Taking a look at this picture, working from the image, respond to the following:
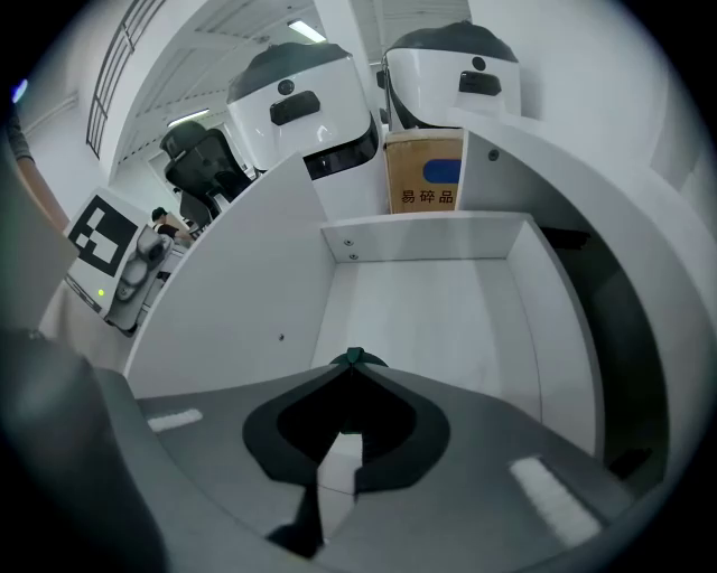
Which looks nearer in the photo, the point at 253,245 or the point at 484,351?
the point at 253,245

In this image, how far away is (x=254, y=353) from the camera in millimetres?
122

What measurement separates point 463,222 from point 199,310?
276 mm

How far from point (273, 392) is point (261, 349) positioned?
7.9 centimetres

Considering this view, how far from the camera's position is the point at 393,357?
19.2 centimetres

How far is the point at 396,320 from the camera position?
21.8 cm

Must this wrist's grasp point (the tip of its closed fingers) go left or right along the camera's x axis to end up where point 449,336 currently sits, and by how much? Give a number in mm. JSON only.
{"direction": "right", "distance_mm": 124}

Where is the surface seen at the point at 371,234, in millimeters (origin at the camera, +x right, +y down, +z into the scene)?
(24, -67, 237)

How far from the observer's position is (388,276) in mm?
261

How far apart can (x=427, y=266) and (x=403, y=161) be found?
312mm

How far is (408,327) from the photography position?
0.685 feet

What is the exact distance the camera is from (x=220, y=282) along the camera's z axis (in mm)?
97

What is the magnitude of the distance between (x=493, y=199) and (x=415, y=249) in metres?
0.13

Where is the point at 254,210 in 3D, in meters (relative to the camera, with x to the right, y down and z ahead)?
(-0.084, -0.059, 0.125)

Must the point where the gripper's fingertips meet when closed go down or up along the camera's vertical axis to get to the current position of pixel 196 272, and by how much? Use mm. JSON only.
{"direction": "up", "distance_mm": 58}

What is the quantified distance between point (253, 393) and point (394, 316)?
0.19 metres

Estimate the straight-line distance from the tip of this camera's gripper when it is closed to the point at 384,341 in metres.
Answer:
0.11

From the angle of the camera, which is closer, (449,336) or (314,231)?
(449,336)

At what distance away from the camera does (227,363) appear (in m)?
0.10

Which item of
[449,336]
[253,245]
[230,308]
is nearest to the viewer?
[230,308]

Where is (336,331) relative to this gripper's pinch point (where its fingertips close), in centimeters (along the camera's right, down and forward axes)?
(-1.8, 1.7, 12.3)

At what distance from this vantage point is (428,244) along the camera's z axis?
0.23m

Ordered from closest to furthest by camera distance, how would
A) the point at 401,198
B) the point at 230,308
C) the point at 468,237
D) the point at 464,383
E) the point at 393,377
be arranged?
the point at 393,377 → the point at 230,308 → the point at 464,383 → the point at 468,237 → the point at 401,198

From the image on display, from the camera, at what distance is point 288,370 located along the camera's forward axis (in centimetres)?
16.2

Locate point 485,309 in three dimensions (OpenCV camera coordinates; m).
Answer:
(0.174, 0.038, 0.191)

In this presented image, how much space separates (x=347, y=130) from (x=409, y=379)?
70.7cm

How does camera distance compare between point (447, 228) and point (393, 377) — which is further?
point (447, 228)
